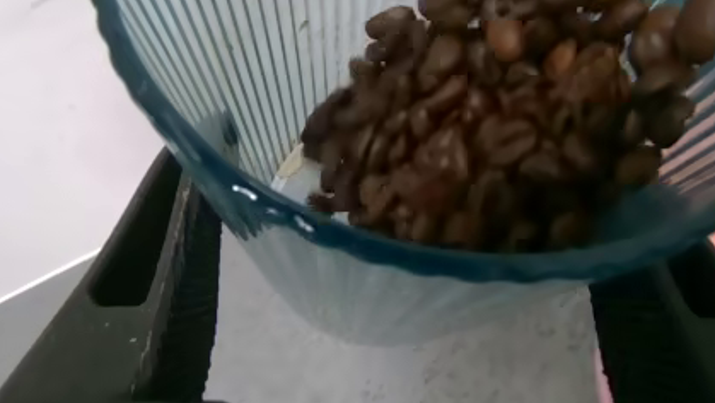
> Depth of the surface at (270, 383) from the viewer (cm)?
38.3
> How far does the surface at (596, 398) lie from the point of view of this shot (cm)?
28.2
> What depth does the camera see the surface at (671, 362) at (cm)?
8.2
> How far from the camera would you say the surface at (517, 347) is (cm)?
31.4
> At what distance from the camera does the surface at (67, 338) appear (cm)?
7.3
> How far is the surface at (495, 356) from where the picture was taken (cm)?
31.8
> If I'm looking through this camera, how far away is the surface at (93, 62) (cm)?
39.4
